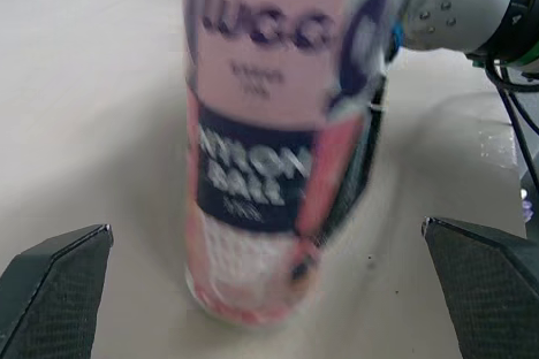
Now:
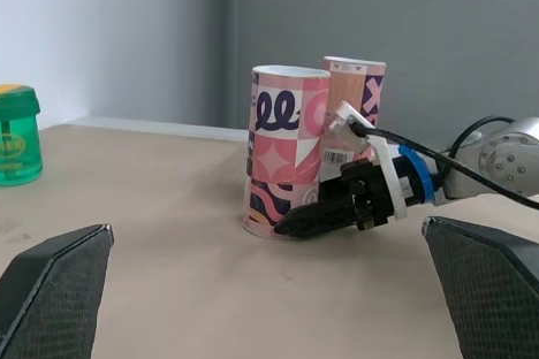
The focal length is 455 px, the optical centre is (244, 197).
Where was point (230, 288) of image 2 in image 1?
[166, 45]
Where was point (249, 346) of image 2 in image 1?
[165, 80]
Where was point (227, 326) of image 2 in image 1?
[153, 66]
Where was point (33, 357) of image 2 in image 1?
on the gripper
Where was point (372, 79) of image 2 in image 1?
out of view
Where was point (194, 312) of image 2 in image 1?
[129, 55]
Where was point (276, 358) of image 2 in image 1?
[184, 88]
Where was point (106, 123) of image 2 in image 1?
out of view
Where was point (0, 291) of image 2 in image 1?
on the gripper
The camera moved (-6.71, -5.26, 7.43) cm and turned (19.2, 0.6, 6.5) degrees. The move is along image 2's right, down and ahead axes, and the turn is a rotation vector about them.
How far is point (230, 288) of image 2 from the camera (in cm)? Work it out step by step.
Match in image 1: (166, 45)
Lens distortion: small
With the camera's turn undone = (166, 45) rotated by (-19.2, -0.6, -6.5) degrees = (157, 212)
Parallax in y = 212 - 288 = -76 px
Pixels from centre = 212 - 197 = 15 px
Depth = (focal length * move down - pixels from centre * move ahead) / parallax = (455 * (-5.26) - 15 * 7.43) / (-76) = (-2393.3 - 111.45) / (-76) = -2504.75 / (-76) = 33.0 cm
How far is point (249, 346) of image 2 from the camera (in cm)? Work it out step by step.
Match in image 1: (165, 80)
Lens distortion: small
With the camera's turn undone = (165, 80) rotated by (-19.2, -0.6, -6.5) degrees = (158, 244)
Parallax in y = 244 - 346 = -102 px
Pixels from centre = 244 - 197 = 47 px
Depth = (focal length * move down - pixels from centre * move ahead) / parallax = (455 * (-5.26) - 47 * 7.43) / (-102) = (-2393.3 - 349.21) / (-102) = -2742.51 / (-102) = 26.9 cm
